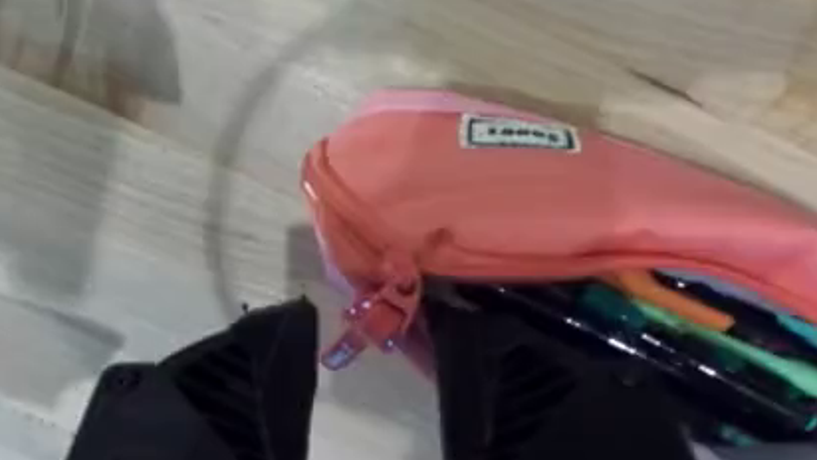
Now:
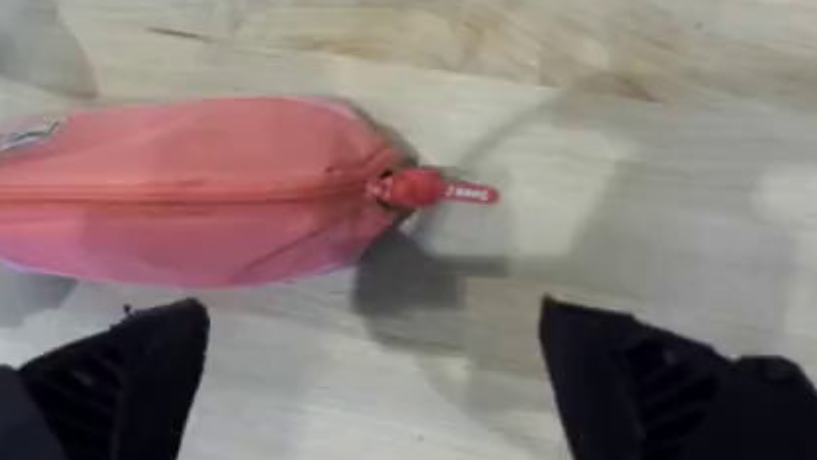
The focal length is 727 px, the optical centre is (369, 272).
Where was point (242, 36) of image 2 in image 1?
[765, 121]
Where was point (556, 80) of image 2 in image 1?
out of view
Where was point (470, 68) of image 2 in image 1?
out of view
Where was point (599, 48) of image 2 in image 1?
out of view
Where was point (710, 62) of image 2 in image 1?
out of view
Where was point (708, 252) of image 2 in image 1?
out of view
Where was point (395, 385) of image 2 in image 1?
out of view
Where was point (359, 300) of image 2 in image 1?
out of view
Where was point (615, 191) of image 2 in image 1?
out of view
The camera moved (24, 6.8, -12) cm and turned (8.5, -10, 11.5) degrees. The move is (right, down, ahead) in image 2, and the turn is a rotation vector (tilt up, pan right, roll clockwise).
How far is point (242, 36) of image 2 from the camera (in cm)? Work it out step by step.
Same point in image 1: (765, 121)
Lens distortion: small
With the camera's turn undone = (765, 121) rotated by (-8.5, 10, -11.5) degrees = (900, 124)
Shift in x = 900 - 242 = 658 px
Pixels from centre = 900 - 369 = 531 px
Depth = (focal length × move right - pixels from centre × move ahead) / shift = (727 × 24 - 531 × (-12)) / 658 = (17448 - (-6372)) / 658 = 23820 / 658 = 36.2 cm
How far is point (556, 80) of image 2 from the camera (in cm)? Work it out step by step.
Same point in image 1: out of view, so can't triangulate
Estimated depth ≈ 33.2 cm
